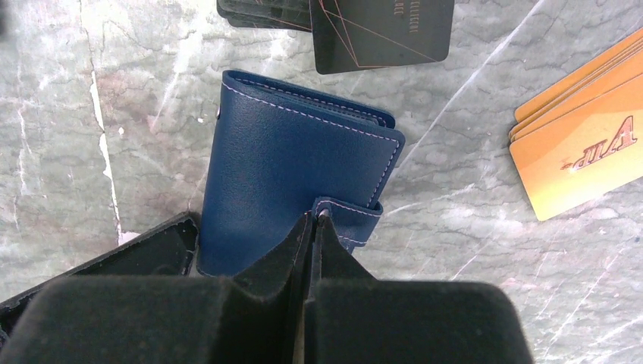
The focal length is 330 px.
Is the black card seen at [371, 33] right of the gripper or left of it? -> right
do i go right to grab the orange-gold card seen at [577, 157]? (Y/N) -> Y
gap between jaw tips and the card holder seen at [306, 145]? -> ~3.6 centimetres
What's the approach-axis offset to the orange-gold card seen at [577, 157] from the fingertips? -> ~2.5 centimetres
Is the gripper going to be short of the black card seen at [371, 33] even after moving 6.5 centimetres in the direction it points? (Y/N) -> N
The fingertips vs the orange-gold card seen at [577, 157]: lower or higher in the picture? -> lower
